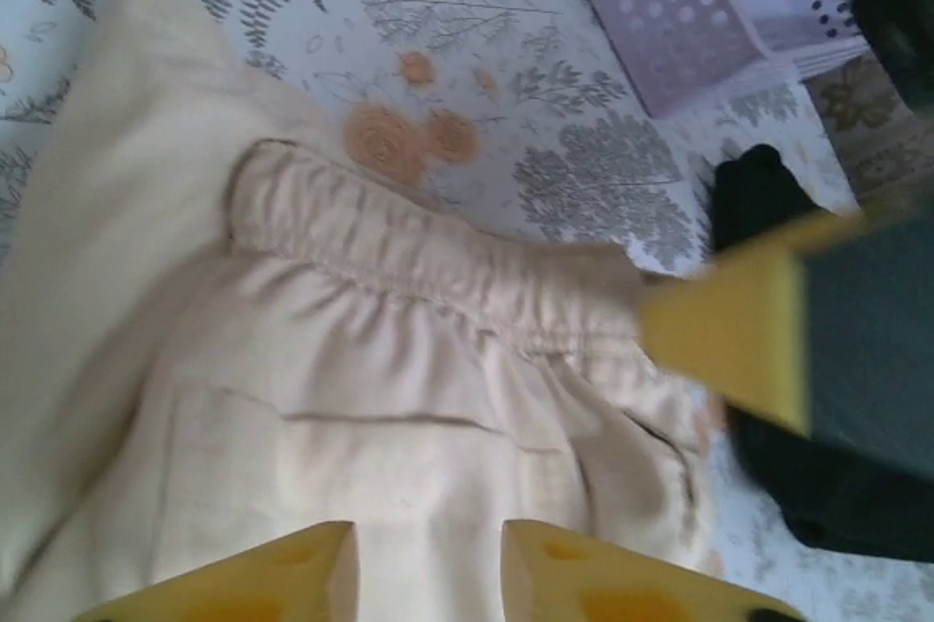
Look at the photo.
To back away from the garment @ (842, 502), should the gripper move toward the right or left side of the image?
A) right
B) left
B
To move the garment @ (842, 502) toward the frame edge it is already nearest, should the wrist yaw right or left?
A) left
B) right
A
